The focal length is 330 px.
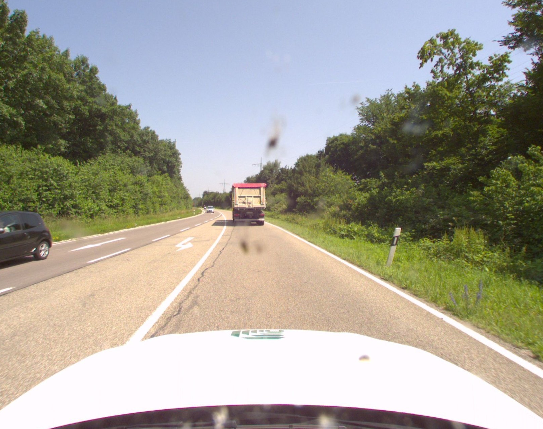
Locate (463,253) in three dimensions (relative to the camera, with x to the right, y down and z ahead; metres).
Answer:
(4.80, 0.97, 8.60)

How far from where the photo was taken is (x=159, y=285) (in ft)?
20.8

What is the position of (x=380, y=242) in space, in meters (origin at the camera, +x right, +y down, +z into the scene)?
(4.50, 1.17, 14.11)

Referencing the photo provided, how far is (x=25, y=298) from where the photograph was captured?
5.27 meters

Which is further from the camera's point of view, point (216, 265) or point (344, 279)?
point (216, 265)

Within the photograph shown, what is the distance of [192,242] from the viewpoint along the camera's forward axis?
14028 millimetres

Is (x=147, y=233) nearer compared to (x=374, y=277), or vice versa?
(x=374, y=277)

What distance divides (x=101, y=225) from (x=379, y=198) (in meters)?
18.4

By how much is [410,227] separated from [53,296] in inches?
597

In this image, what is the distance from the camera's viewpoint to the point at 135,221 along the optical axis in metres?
30.8

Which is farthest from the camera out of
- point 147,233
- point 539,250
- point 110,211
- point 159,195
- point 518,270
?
point 159,195

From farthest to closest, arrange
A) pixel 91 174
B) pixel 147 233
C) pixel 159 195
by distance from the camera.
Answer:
1. pixel 159 195
2. pixel 91 174
3. pixel 147 233

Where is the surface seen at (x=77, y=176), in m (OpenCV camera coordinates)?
(-15.62, -2.99, 25.28)

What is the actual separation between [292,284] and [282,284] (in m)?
0.21

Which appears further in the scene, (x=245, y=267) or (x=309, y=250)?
(x=309, y=250)

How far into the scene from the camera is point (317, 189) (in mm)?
37571

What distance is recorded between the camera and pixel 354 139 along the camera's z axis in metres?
50.5

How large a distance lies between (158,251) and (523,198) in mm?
11482

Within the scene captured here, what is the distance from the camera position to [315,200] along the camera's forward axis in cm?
3641

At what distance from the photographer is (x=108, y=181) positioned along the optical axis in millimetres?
31181

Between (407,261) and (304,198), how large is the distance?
30.9 metres

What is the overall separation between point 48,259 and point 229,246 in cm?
614

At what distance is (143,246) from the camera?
1262cm
